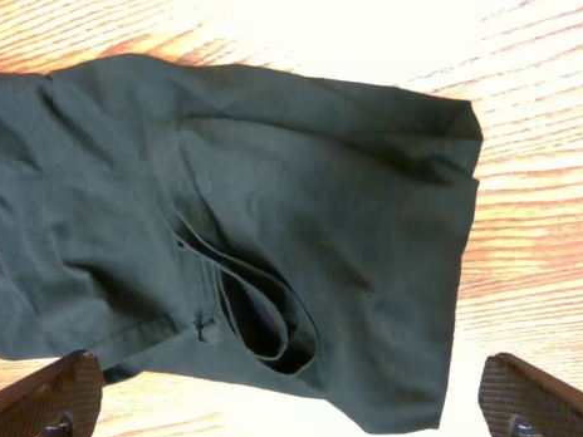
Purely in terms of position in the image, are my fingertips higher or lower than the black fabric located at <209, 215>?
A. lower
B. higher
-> A.
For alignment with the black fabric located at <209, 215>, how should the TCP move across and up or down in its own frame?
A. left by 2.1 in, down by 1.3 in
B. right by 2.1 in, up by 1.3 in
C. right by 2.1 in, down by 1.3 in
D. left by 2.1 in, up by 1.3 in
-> A.
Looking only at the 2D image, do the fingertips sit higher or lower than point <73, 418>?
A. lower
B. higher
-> B.
